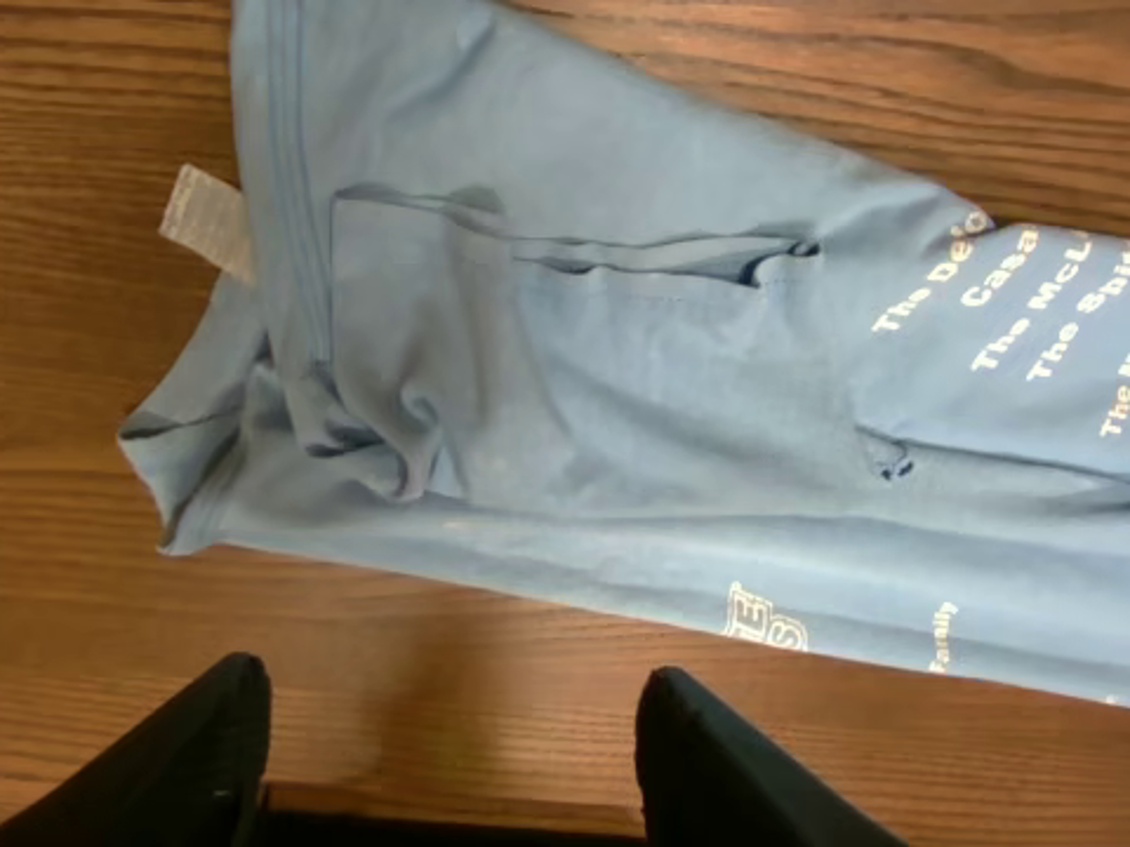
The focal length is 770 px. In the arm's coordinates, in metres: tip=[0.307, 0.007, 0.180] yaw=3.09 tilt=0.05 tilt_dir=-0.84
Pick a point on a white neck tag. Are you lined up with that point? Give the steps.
White neck tag: at (201, 215)
Where the gripper would land: (477, 299)
Offset right in the picture: about -0.095 m
Offset up in the picture: about 0.027 m
Picture right, in the arm's axes = (cos(yaw), sin(yaw)) = (cos(3.09), sin(3.09)) = (-0.999, 0.052)
Picture up, in the arm's axes = (-sin(yaw), cos(yaw)) = (-0.052, -0.999)
Move = offset right * picture right + offset up * picture up = -0.095 * (-0.999, 0.052) + 0.027 * (-0.052, -0.999) = (0.094, -0.032) m
New position = tip + move = (0.307, 0.007) + (0.094, -0.032) = (0.401, -0.025) m
Length of the move = sqrt(0.094^2 + (-0.032)^2) = 0.099 m
Lined up (within 0.02 m)? 0.099 >= 0.02, so no
